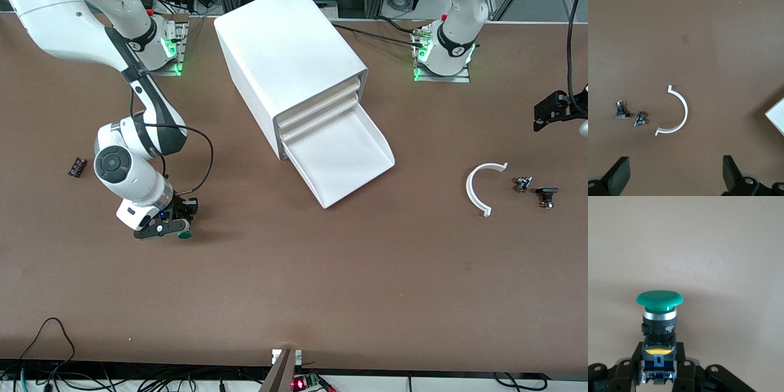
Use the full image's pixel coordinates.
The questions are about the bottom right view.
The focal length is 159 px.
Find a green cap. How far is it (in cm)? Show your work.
Position in the image: (660, 299)
Edges: (636, 300), (683, 300)
Size in pixels = 683 - 636 = 47 px
True size ≈ 3.9 cm
Depth = focal length * true size / size in pixels = 159 * 3.9 / 47 = 13.2 cm
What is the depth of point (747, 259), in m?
0.229
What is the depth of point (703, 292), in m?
0.238
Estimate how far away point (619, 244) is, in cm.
23.9
